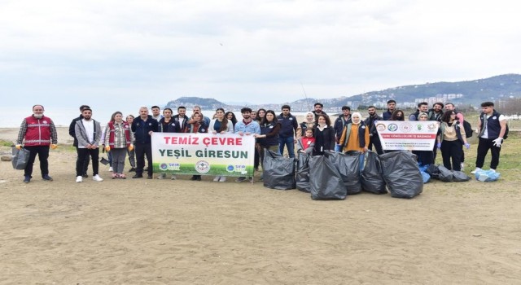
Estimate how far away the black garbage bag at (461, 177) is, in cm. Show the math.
Opposite edges: (452, 177), (470, 177)
True size ~ 39.1 cm
Apparent size = 470 - 452 = 18 px
Focal length ~ 410 px
Depth = focal length * true size / apparent size = 410 * 39.1 / 18 = 890.6 cm
